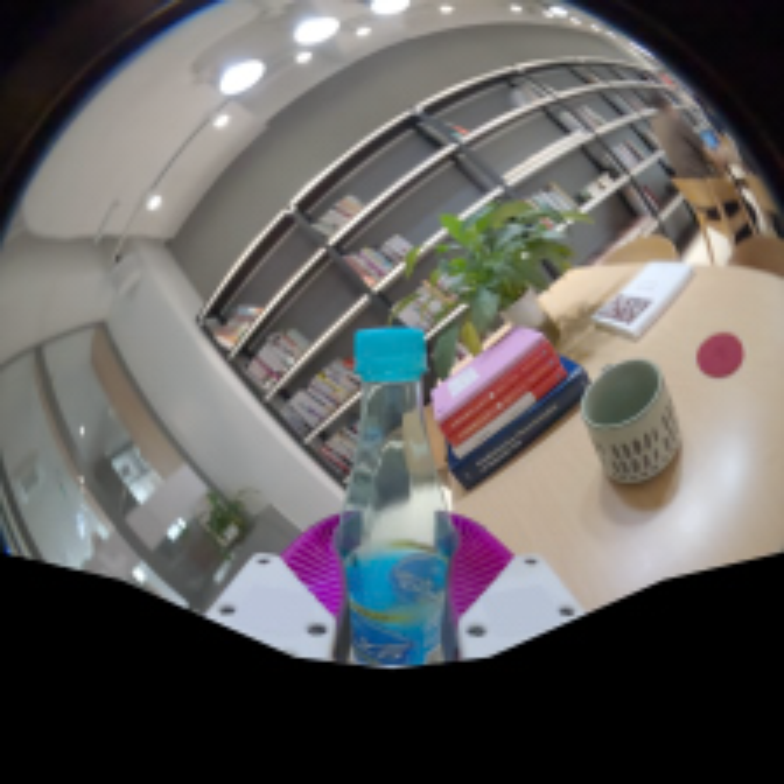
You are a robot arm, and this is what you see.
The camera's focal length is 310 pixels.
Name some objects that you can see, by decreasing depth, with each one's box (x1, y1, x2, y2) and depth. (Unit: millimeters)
green potted plant: [200, 490, 248, 553], 2029 mm
green potted plant: [430, 203, 592, 378], 511 mm
pink book: [430, 326, 546, 424], 482 mm
dark blue book: [448, 357, 588, 490], 403 mm
red book: [448, 357, 567, 444], 402 mm
red book: [441, 343, 556, 438], 399 mm
green ceramic mug: [581, 360, 682, 483], 260 mm

